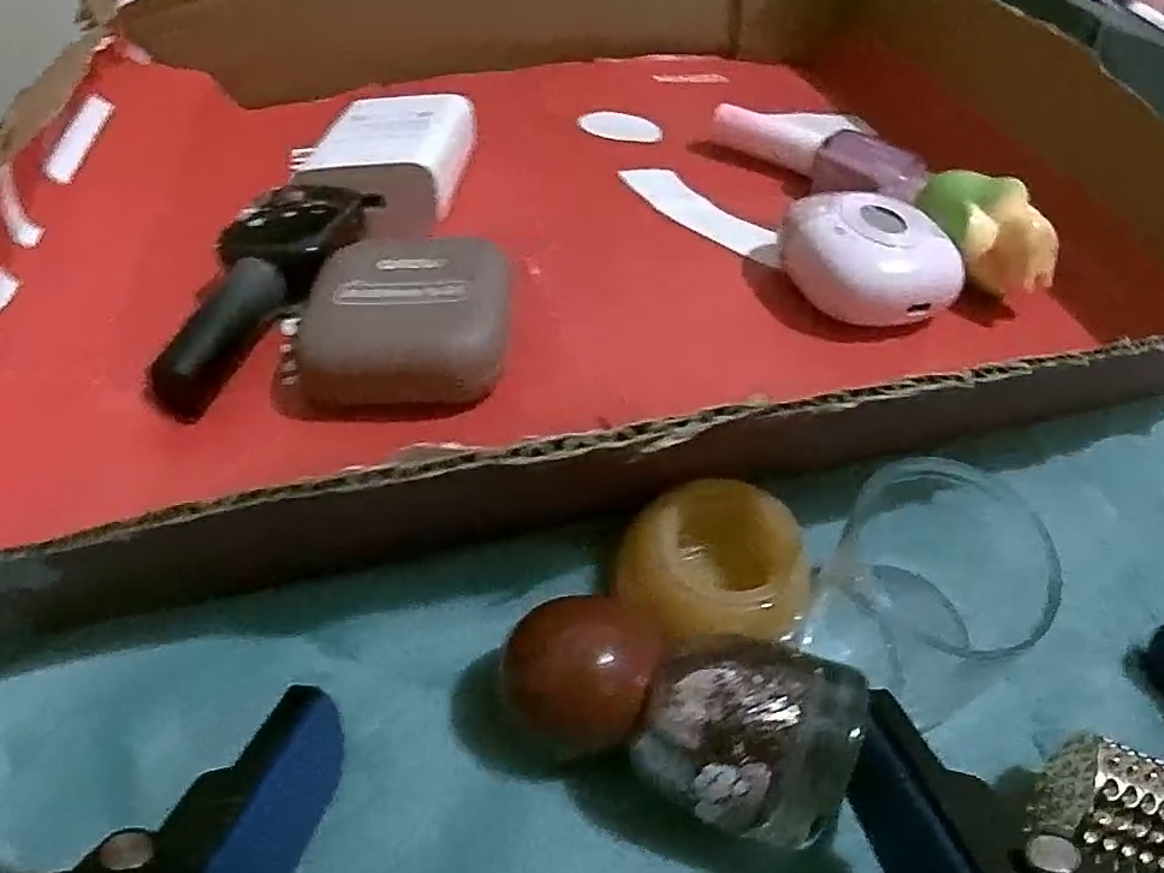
[request] Of the white power bank located at (401,149) and the studded gold cylinder located at (1122,811), how many sit further right in the photo than the studded gold cylinder located at (1122,811): one or none?
[reply] None
[request] Starting at the studded gold cylinder located at (1122,811) in the picture, which direction, left or right, leads horizontally to the red-brown ball located at (581,678)?
[reply] Left
[request] Which way does the red-brown ball located at (581,678) slide in the picture if it's pulled away from the white power bank located at (401,149), right or left?
[reply] Right
[request] In a depth map coloured red for near and blue for far, would the white power bank located at (401,149) be bluer than the studded gold cylinder located at (1122,811)?
[reply] Yes
